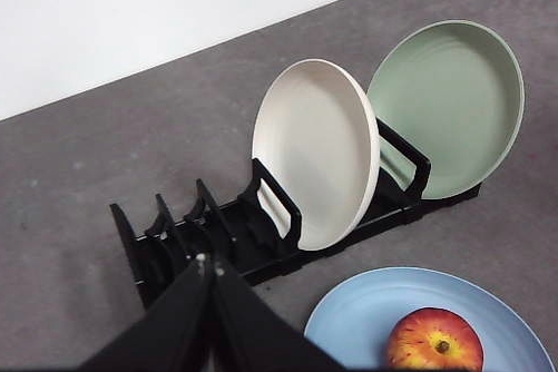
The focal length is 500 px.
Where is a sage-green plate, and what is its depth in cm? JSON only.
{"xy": [448, 88], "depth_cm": 58.8}
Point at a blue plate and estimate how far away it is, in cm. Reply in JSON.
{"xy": [351, 322], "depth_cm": 48.4}
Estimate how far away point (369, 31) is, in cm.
89.5
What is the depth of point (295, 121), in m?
0.575
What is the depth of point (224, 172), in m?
0.680
